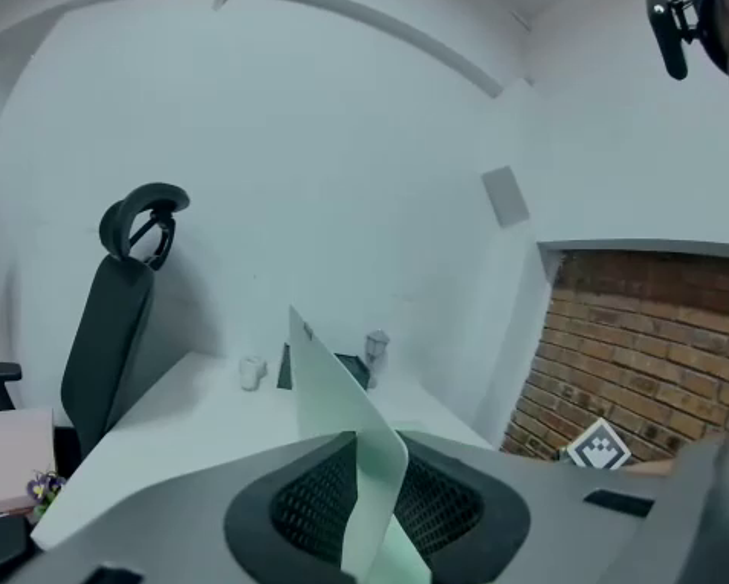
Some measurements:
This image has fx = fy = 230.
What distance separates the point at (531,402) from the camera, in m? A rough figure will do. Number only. 0.72
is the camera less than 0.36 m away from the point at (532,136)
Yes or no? No
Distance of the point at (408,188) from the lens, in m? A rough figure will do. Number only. 0.75
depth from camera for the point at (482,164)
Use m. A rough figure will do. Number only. 0.84
